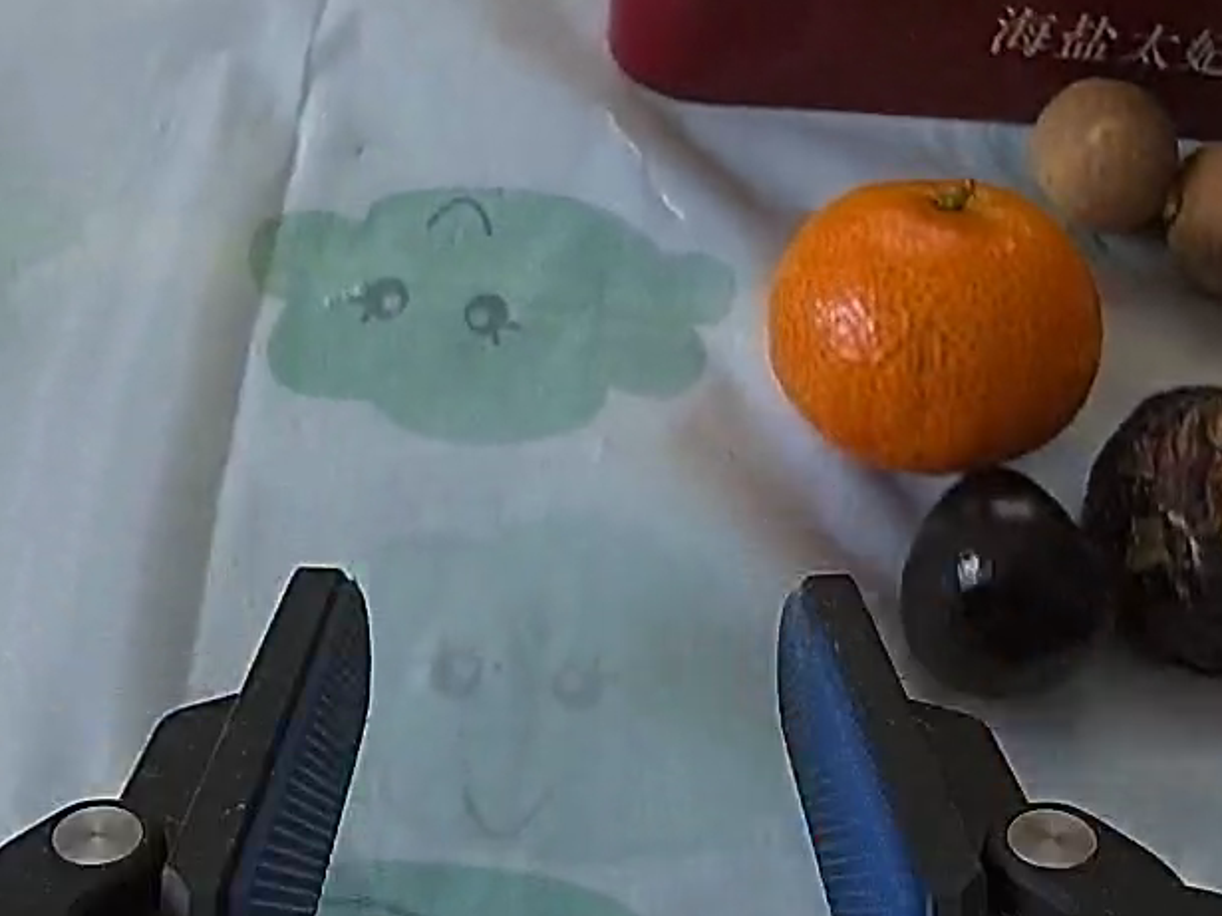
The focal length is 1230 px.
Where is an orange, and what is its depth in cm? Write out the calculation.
Position in the image: (930, 314)
Endpoints: (934, 181), (934, 471)
Size in pixels = 471 - 181 = 290 px
Physical size: about 3.5 cm
Distance = focal length * physical size / size in pixels = 1230 * 3.5 / 290 = 14.8 cm
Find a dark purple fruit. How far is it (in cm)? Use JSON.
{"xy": [1008, 593], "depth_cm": 12.7}
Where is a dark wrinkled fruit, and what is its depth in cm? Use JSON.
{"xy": [1217, 513], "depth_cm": 13.1}
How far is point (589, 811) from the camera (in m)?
0.13
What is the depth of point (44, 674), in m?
0.14
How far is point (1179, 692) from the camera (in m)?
0.14
